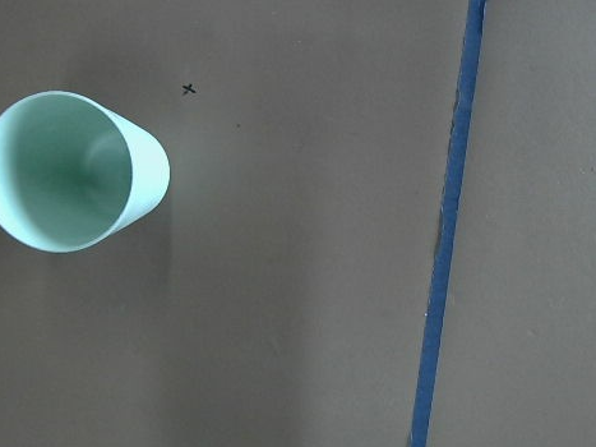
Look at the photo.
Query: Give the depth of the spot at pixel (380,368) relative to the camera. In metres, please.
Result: The depth is 0.358 metres.
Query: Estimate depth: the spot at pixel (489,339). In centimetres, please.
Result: That's 34.9 centimetres.
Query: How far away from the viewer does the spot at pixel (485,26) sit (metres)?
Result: Roughly 0.334 metres.
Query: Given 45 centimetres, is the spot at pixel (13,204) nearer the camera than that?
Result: yes
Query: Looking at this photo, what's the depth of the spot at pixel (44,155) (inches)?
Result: It's roughly 12.9 inches from the lens.
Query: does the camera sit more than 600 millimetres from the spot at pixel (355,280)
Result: no
